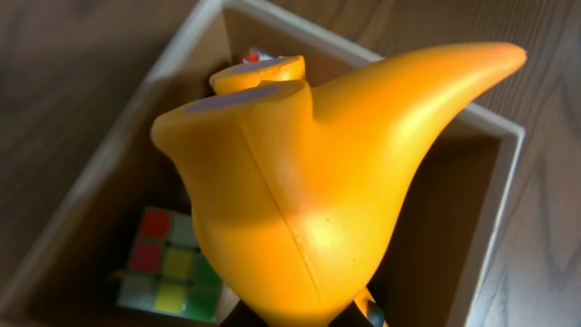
Prompt: How far into the scene is the spot at pixel (70, 128), counting from the camera?
(A) 0.235 m
(B) 0.120 m
(C) 0.061 m
Response: (A) 0.235 m

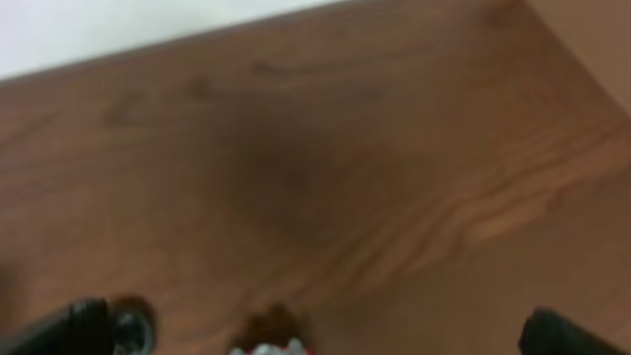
Prompt: How far into the scene is the spot at pixel (350, 348), counting from the camera?
(A) 0.196 m
(B) 0.365 m
Response: (B) 0.365 m

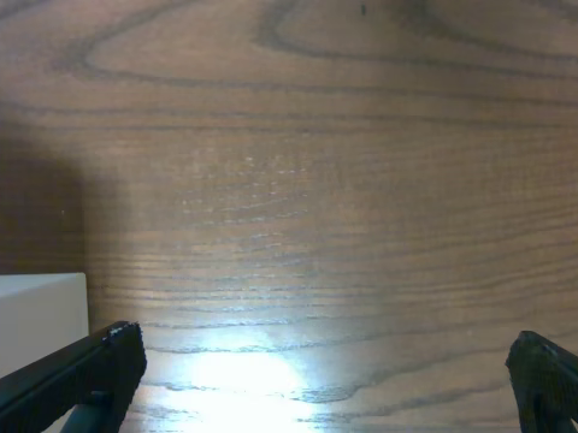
Prompt: How far into the scene is the spot at pixel (522, 251), counting from the camera?
(A) 0.103 m
(B) 0.352 m
(C) 0.233 m
(D) 0.155 m
Response: (C) 0.233 m

